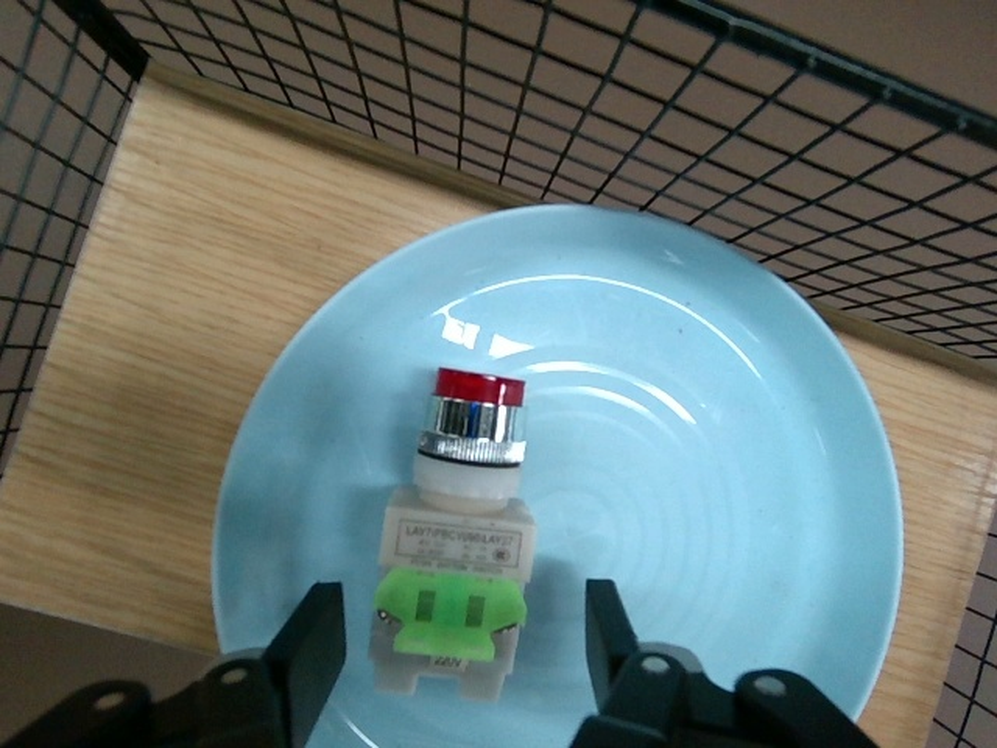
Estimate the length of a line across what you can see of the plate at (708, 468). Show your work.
True size ≈ 18.6 cm
Opposite edges: (225, 478), (895, 473)
Size in the image = √((895 − 225)² + (478 − 473)²) = 670 px
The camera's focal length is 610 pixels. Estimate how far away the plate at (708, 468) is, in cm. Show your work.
Depth = focal length × true size ÷ size in the image = 610 × 18.6 ÷ 670 = 16.9 cm
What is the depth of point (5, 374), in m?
0.32
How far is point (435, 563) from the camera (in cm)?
14.2
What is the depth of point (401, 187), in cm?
17.2
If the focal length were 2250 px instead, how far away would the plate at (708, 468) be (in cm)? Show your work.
Depth = focal length × true size ÷ size in the image = 2250 × 18.6 ÷ 670 = 62.5 cm
